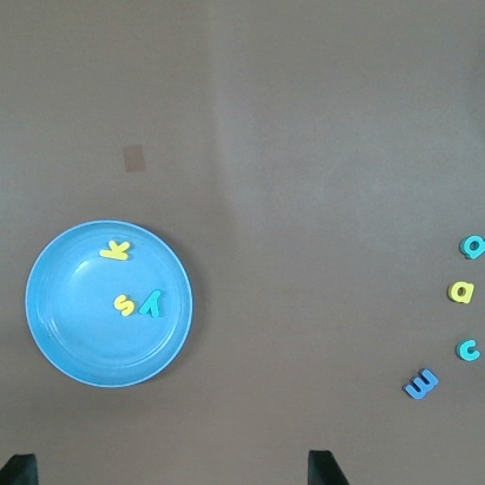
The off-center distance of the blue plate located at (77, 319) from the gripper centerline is 146 millimeters to the left.
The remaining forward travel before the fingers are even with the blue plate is 396 millimeters.
